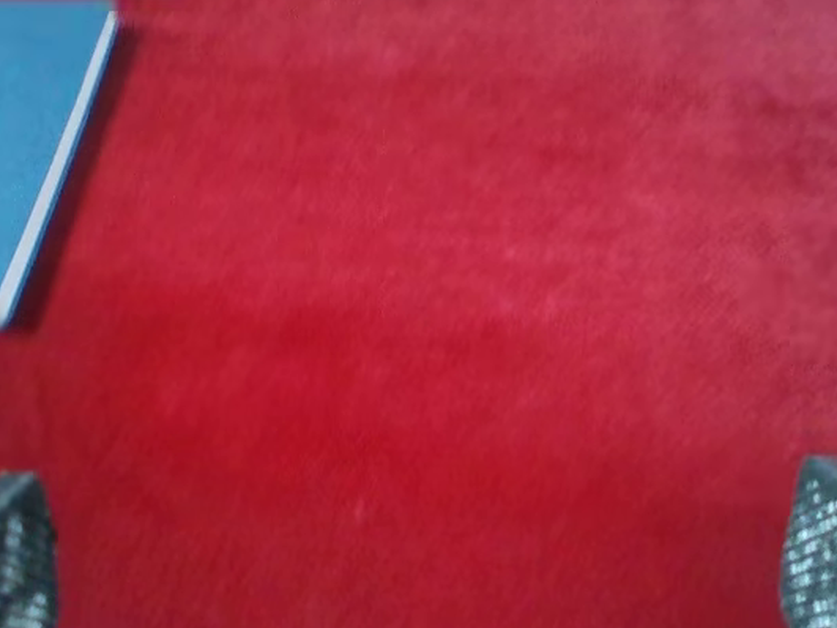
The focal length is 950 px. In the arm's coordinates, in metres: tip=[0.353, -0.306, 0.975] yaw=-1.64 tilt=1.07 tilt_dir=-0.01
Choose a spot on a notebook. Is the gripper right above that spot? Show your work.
Notebook: at (0, 131)
Spot straight below the gripper: below the image
Gap right in the image ≈ -0.210 m
Gap up in the image ≈ 0.306 m
Image right, in the arm's axes = (cos(yaw), sin(yaw)) = (cos(-1.64), sin(-1.64)) = (-0.069, -0.998)
Image up, in the arm's axes = (-sin(yaw), cos(yaw)) = (0.998, -0.069)
Move = gap right · image right + gap up · image up = -0.210 · (-0.069, -0.998) + 0.306 · (0.998, -0.069) = (0.320, 0.188) m
Goal = tip + move = (0.353, -0.306) + (0.320, 0.188) = (0.673, -0.118) m
Distance to move = √(0.320² + 0.188²) = 0.371 m
Lined up (within 0.02 m)? 0.371 ≥ 0.02, so no
